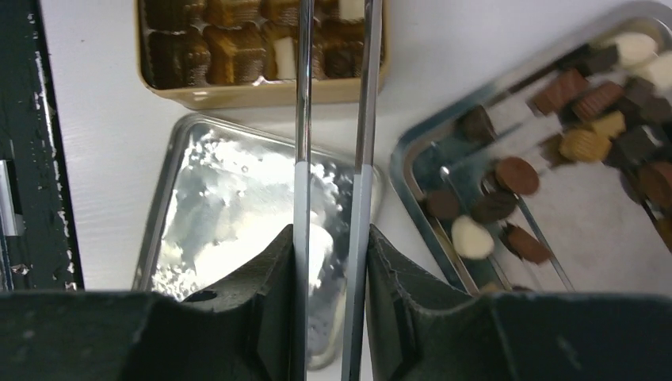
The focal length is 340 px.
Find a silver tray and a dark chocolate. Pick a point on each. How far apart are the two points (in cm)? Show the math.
Silver tray: pixel (582, 216), depth ≈ 28.2 cm
Dark chocolate: pixel (475, 123), depth ≈ 26.9 cm
Difference across the image ≈ 12.0 cm
Depth difference = 28.2 - 26.9 = 1.3 cm
Straight-line distance = √(difference across the image² + depth difference²) = √(12.0² + 1.3²) = 12.1 cm
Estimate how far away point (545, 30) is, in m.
0.281
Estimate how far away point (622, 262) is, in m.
0.281
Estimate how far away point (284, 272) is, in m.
0.096
